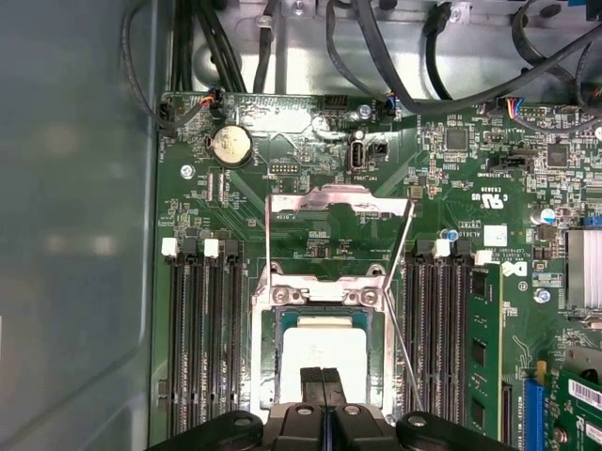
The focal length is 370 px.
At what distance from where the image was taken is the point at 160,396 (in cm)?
19.3

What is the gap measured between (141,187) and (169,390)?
0.346 feet

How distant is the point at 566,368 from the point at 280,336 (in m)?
0.141

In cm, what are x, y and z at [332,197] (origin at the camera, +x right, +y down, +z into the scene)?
(1.3, -1.2, 14.6)

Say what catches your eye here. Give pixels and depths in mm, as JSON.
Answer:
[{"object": "motherboard", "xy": [310, 123], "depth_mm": 203}, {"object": "computer case", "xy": [76, 236], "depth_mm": 130}, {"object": "cpu", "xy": [324, 341], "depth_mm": 190}, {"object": "socket", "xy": [283, 294], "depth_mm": 193}]

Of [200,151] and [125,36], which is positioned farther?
[200,151]

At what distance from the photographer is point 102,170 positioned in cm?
14.6

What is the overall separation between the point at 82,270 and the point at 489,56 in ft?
0.794

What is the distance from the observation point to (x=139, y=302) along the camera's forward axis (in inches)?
7.30

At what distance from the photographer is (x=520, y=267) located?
204mm

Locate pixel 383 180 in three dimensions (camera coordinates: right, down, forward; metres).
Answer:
(0.046, -0.026, 0.203)

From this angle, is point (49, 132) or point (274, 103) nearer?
point (49, 132)

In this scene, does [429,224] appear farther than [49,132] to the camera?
Yes

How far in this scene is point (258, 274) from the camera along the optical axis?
0.198 meters

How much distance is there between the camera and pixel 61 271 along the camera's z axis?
0.121 metres

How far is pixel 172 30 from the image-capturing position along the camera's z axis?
0.216 m

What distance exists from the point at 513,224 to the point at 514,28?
104 mm

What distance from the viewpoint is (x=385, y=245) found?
20.2cm
